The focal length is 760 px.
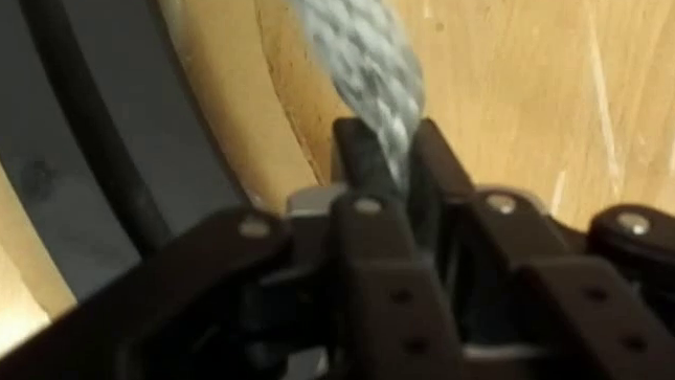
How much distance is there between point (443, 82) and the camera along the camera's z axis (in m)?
0.32

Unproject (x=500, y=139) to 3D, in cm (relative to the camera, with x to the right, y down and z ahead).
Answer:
(6.7, -2.1, 32.4)

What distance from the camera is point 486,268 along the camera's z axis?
12.8cm

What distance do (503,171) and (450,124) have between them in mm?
30

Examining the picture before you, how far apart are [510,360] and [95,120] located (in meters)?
0.17

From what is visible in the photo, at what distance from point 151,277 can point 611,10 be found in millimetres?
268

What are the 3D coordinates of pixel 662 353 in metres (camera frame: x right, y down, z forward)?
(0.037, 0.019, 0.093)

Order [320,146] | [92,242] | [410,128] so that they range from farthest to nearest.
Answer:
[320,146]
[92,242]
[410,128]

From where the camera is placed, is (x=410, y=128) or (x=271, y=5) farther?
(x=271, y=5)

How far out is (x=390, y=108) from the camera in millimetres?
165

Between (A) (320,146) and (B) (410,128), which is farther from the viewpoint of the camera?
(A) (320,146)

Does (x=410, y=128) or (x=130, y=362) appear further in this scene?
(x=410, y=128)

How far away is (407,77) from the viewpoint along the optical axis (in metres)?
0.17

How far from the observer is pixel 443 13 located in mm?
315

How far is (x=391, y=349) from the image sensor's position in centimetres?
9.1

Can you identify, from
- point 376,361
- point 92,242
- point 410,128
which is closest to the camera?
point 376,361

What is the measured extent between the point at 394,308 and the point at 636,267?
4.8cm

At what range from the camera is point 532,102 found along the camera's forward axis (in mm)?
323

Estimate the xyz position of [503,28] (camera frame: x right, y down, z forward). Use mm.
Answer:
(68, -67, 318)

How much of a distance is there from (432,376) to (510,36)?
0.832 ft

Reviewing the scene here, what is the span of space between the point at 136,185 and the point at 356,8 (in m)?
0.11

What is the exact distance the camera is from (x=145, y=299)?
0.11 metres

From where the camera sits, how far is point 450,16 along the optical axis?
0.32 meters
